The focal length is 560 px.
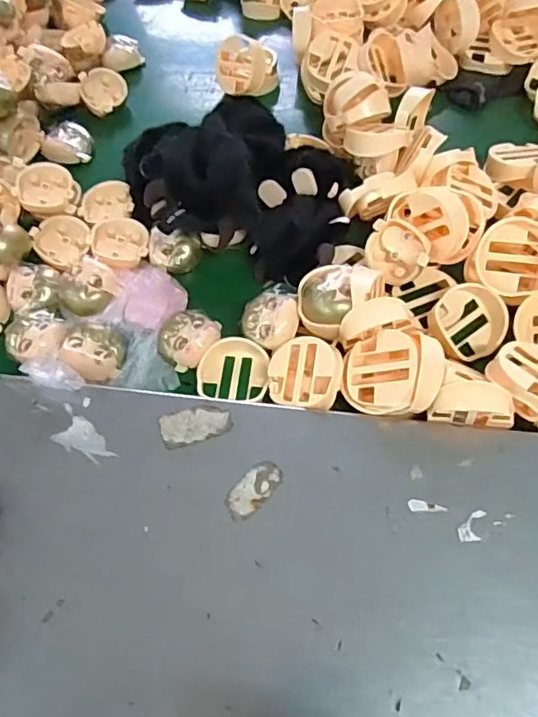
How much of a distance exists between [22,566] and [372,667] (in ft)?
0.713

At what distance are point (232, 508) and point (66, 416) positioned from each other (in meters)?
0.135

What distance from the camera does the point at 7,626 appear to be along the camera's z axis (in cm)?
32.9

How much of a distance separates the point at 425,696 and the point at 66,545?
0.746ft

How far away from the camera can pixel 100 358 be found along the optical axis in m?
0.425

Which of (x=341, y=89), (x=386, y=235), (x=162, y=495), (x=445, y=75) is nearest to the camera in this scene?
(x=162, y=495)

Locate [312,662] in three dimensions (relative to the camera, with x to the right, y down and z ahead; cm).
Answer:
(2.5, 17.1, 31.5)

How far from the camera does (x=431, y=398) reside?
370mm

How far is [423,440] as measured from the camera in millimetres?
378

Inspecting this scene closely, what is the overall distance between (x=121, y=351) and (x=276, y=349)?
12.3cm

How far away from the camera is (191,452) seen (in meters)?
0.378

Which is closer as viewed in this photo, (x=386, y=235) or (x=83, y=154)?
(x=386, y=235)

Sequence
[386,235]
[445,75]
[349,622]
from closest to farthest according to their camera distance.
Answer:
[349,622] → [386,235] → [445,75]

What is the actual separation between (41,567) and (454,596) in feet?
0.823

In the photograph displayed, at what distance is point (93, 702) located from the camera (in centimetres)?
30.8

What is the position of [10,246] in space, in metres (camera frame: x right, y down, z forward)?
(-0.212, -0.092, 0.460)

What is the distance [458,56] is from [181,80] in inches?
11.71

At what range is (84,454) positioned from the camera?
14.87 inches

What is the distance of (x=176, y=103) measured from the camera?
61.3cm

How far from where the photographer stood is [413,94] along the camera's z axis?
1.623 ft

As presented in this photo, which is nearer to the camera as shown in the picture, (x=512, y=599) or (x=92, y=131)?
(x=512, y=599)

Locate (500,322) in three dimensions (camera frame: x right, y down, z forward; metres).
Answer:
(0.176, -0.027, 0.424)

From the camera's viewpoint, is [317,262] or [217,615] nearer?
[217,615]
